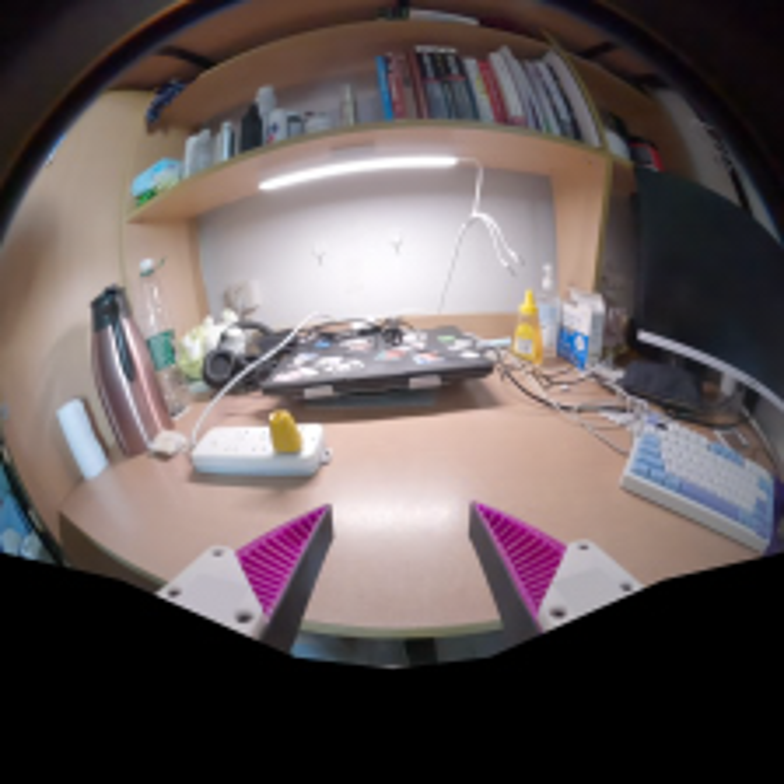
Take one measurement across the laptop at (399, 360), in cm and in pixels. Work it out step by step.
True size ≈ 36.5 cm
Edge pixels: (269, 371), (486, 353)
Size in pixels = √((486 - 269)² + (371 - 353)²) = 218 px
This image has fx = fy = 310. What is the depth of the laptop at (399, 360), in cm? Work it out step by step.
Depth = focal length × true size / size in pixels = 310 × 36.5 / 218 = 51.9 cm
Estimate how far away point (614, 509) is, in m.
0.23
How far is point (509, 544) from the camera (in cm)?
10.9
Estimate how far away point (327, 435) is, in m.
0.41
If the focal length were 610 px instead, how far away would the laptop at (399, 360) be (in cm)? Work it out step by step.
Depth = focal length × true size / size in pixels = 610 × 36.5 / 218 = 102.1 cm
